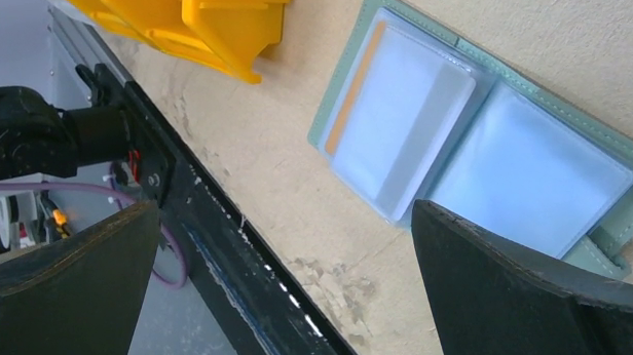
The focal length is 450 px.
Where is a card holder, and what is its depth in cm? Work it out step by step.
Position in the image: (439, 128)
Endpoints: (333, 74), (621, 246)
Span in pixels = sqrt((621 - 333)^2 + (246 - 74)^2) = 335 px
Actual span ≈ 16.3 cm
Depth = focal length * actual span / span in pixels = 450 * 16.3 / 335 = 21.9 cm
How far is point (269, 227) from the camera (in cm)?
34.8
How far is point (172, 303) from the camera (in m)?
0.51
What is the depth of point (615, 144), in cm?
16.9
